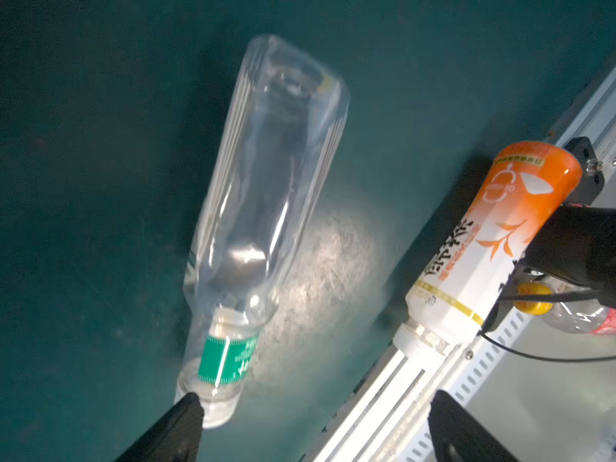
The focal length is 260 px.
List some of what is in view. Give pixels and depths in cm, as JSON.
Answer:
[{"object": "orange-and-white bottle", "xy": [491, 243], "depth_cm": 19.4}]

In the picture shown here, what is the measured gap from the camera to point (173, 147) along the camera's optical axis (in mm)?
170

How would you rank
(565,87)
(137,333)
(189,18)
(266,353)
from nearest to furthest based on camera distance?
1. (189,18)
2. (137,333)
3. (266,353)
4. (565,87)

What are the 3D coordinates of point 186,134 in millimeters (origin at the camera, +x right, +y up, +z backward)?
(-78, 57, -171)

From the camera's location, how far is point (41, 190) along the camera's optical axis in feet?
0.514

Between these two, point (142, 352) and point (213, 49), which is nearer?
point (213, 49)

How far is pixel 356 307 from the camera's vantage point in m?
0.232

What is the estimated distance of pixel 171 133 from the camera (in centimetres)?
16.9

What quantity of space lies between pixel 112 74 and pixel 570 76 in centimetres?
38.0

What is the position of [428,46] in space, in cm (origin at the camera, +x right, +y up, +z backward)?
(9.4, 13.3, -20.3)

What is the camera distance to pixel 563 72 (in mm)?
243

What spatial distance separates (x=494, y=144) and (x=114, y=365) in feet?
1.167

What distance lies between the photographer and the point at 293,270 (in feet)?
0.683

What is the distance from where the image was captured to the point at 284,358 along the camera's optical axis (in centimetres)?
22.1

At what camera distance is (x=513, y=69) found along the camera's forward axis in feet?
0.747

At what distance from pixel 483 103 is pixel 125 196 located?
0.945 ft

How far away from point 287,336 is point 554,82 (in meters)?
0.333

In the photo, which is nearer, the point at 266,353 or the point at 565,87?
the point at 266,353
